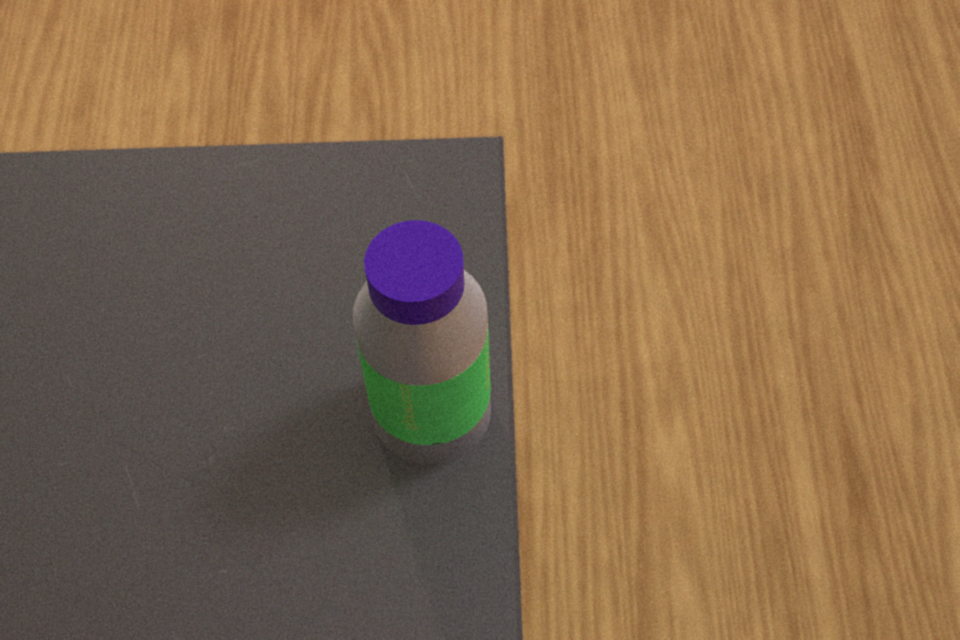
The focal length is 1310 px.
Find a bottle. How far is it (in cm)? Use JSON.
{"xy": [423, 344], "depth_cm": 40.4}
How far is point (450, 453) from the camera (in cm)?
46.1
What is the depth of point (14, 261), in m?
0.517
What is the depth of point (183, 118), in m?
1.539
